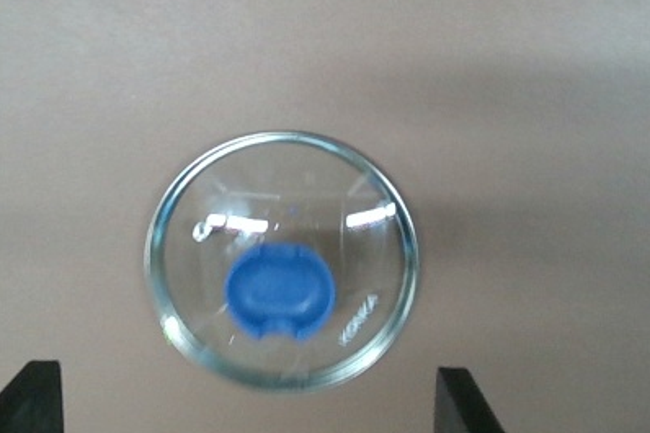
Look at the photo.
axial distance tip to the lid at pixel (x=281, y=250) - 192 millimeters.
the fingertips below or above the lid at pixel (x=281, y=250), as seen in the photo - Below.
